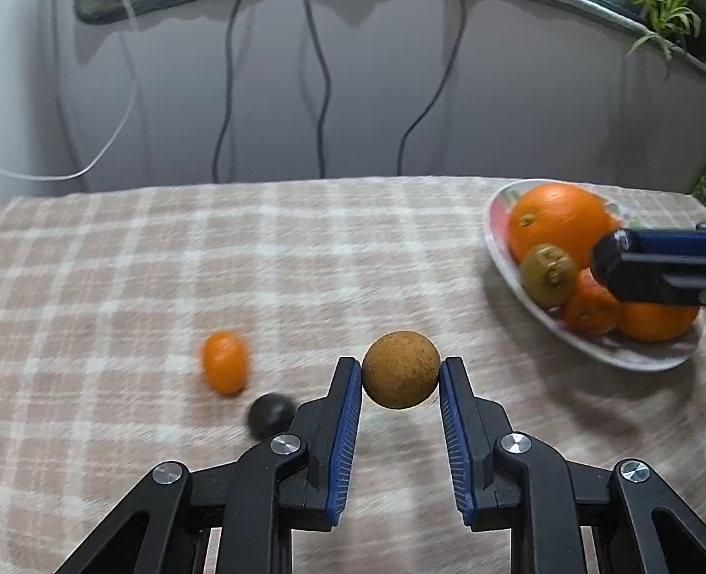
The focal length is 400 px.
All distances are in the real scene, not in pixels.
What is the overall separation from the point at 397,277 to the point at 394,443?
0.347 ft

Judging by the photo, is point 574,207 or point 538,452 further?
point 574,207

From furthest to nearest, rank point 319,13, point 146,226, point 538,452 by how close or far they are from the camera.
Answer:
point 319,13 > point 146,226 > point 538,452

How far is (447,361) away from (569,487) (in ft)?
0.195

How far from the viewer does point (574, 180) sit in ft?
1.930

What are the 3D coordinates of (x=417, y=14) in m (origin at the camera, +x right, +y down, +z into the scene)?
(0.064, -0.305, 0.362)

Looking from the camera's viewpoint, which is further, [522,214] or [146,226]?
[146,226]

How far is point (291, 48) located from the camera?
0.375 m

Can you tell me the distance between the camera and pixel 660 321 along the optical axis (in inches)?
6.93

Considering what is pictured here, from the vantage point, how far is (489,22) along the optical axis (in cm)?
37.3

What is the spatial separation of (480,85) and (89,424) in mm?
523

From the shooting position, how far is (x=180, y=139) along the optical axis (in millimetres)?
427

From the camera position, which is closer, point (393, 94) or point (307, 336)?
point (307, 336)

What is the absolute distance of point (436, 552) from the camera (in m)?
0.134

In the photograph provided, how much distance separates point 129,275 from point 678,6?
628mm

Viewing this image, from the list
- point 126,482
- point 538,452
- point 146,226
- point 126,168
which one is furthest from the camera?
point 126,168

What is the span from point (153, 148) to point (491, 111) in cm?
44.6

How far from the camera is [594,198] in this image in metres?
0.205

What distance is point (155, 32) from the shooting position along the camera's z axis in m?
0.321

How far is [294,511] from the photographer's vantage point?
69 mm

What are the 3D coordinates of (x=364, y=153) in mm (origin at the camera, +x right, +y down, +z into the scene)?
(13, -174, 497)

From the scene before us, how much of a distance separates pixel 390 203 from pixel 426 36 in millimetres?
249

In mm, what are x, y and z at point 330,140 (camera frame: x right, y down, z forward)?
(-32, -183, 474)
